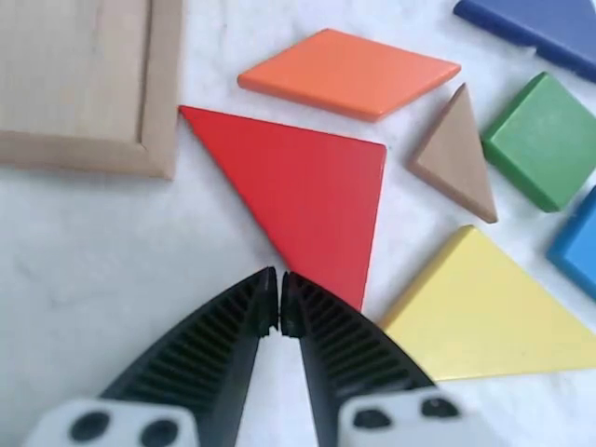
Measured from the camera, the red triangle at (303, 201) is 157 mm away.
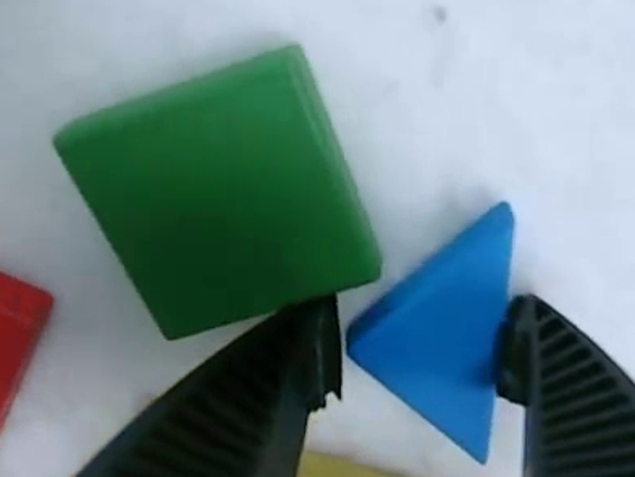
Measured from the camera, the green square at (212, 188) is 101 mm away.
